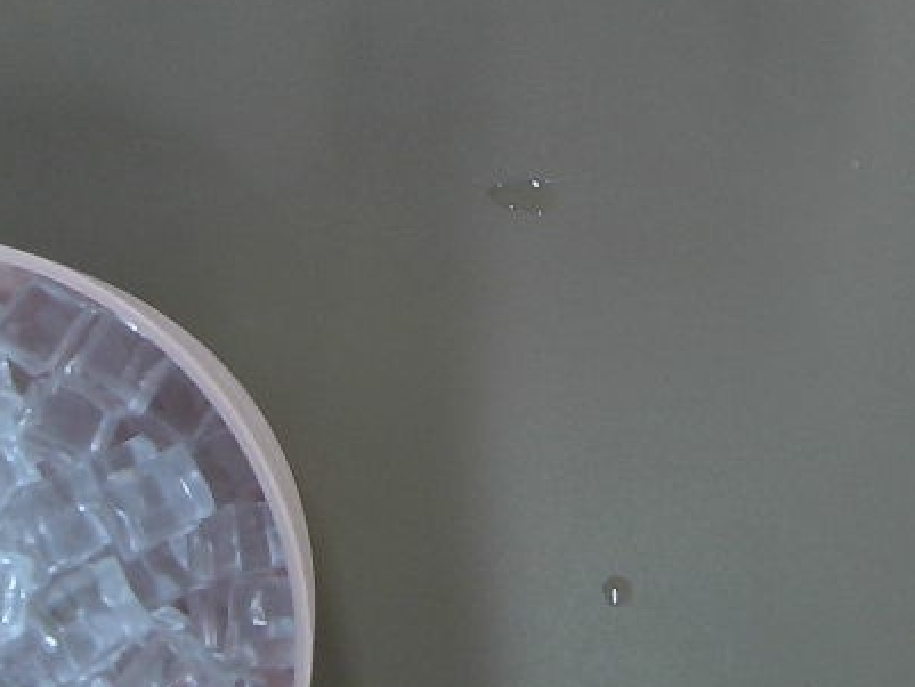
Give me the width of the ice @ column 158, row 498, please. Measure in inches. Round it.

About 1 inch

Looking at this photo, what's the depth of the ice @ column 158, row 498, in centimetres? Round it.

About 30 centimetres

